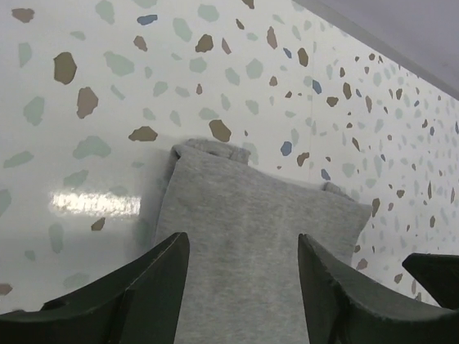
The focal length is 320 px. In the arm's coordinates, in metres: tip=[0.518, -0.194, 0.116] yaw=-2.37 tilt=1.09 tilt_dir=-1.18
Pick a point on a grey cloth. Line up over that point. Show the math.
Grey cloth: at (242, 329)
Where the gripper would land: (167, 235)
Error right in the image ≈ 0.054 m
Error up in the image ≈ -0.071 m
Image right, in the arm's axes = (cos(yaw), sin(yaw)) = (cos(-2.37), sin(-2.37)) = (-0.717, -0.697)
Image up, in the arm's axes = (-sin(yaw), cos(yaw)) = (0.697, -0.717)
Move = error right × image right + error up × image up = 0.054 × (-0.717, -0.697) + (-0.071) × (0.697, -0.717) = (-0.088, 0.013) m
New position = tip + move = (0.518, -0.194) + (-0.088, 0.013) = (0.430, -0.181) m
Length of the move = √((-0.088)² + 0.013²) = 0.089 m
Lined up before the move (within 0.02 m)? 0.089 ≥ 0.02, so no
